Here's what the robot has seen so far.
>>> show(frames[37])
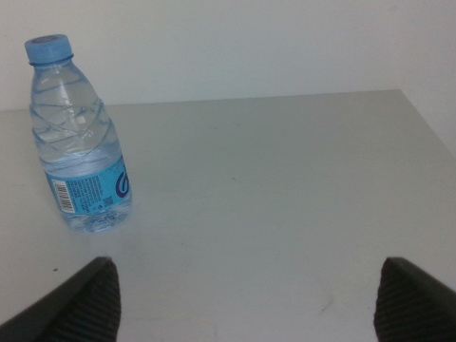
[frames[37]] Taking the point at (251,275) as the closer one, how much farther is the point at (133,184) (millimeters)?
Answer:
Depth difference is 129 millimetres.
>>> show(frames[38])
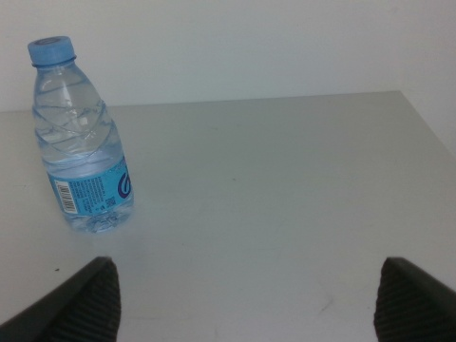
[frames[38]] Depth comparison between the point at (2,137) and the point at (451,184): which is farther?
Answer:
The point at (2,137), I'd say.
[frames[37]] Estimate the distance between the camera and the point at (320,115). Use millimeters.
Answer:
582 millimetres, roughly.
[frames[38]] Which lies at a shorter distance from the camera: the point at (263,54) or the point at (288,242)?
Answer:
Going with the point at (288,242).
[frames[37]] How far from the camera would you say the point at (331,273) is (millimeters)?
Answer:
Depth: 321 millimetres.
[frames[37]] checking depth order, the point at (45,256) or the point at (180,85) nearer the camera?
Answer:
The point at (45,256) is the nearer one.
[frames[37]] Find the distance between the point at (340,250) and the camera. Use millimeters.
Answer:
Depth: 342 millimetres.
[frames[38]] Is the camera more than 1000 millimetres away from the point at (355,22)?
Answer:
no
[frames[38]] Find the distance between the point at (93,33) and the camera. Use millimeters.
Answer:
The point at (93,33) sits about 577 millimetres away.
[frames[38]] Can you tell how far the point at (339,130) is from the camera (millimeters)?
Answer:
The point at (339,130) sits about 539 millimetres away.
